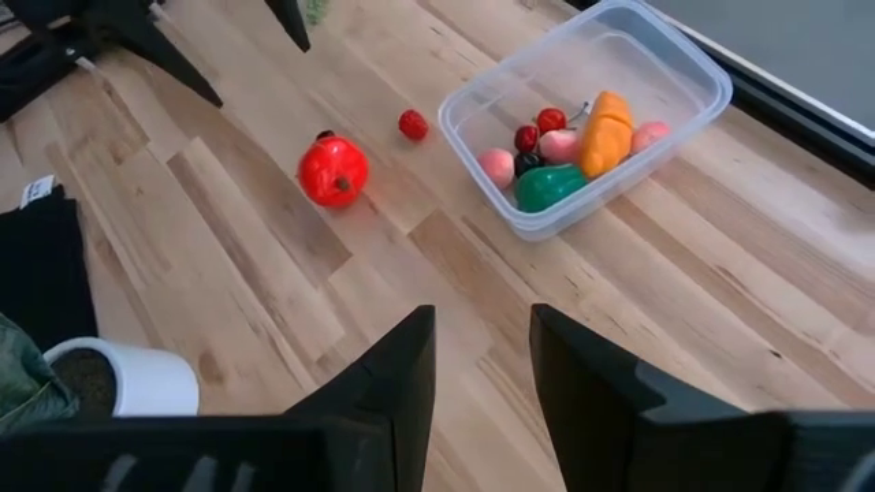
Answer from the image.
(1) Need the left-right offset of the dark cherry at pixel (527, 161) wrt the fingertips. [cm] Answer in a sentence.
Solution: The TCP must translate sideways to align with the dark cherry at pixel (527, 161), by 5.4 cm right.
(2) left shift needed to align gripper with the small red berry at pixel (412, 122)? (Y/N)
Solution: Y
(3) Estimate depth: the small red berry at pixel (412, 122). [cm] Answer in a sentence.
Solution: In camera coordinates, the small red berry at pixel (412, 122) has a depth of 40.2 cm.
(4) In image space from the wrist cam, does the gripper go up or down toward the small red berry at pixel (412, 122)? Answer in a sentence.
Solution: From the wrist cam's viewpoint, getting the tool on the small red berry at pixel (412, 122) means going up.
(5) Can you tell how far the dark cherry at pixel (527, 161) is from the camera? [cm] Answer in a sentence.
Solution: The distance from the camera to the dark cherry at pixel (527, 161) is 36.2 cm.
